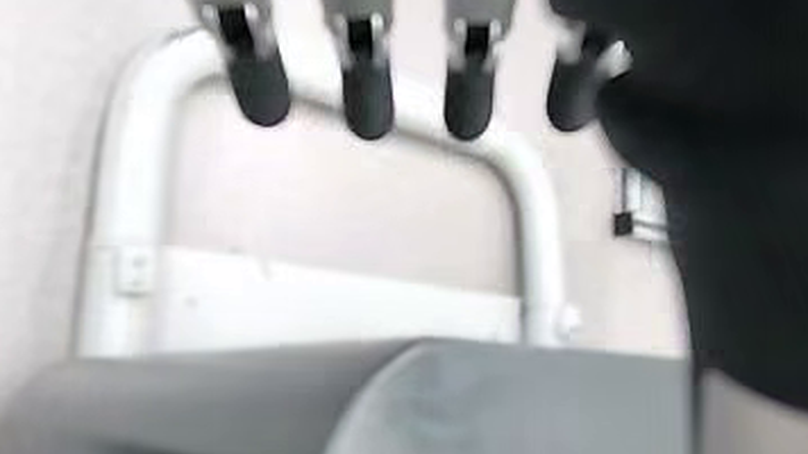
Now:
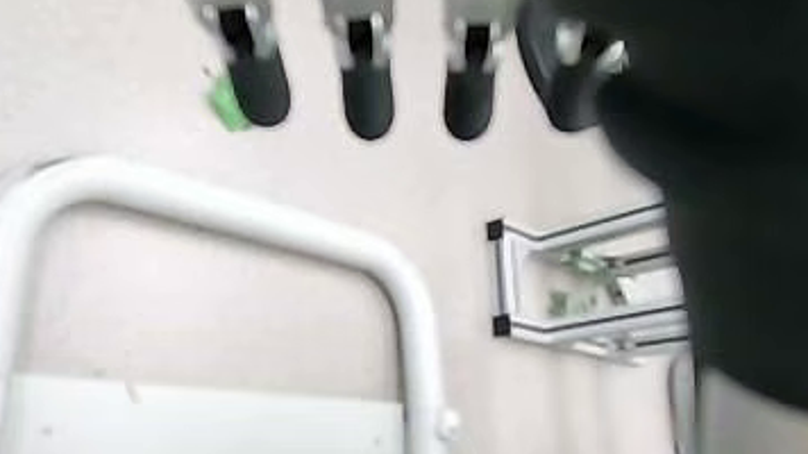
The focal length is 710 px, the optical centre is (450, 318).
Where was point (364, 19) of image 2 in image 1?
on the gripper
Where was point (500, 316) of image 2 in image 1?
[622, 214]
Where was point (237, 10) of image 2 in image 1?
on the gripper
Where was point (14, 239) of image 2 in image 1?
[155, 110]
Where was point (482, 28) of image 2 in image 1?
on the gripper
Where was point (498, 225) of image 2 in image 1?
hidden
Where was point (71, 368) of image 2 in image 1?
[210, 244]
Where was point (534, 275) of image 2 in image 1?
hidden
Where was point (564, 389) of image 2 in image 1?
hidden
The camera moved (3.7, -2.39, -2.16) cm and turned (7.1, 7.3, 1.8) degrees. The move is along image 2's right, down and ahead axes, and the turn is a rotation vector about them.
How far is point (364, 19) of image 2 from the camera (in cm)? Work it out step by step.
In image 1: it moves with the camera, so can't triangulate
Depth ≈ 15.0 cm
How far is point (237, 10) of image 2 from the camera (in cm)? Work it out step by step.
In image 1: it moves with the camera, so can't triangulate
Depth ≈ 13.5 cm
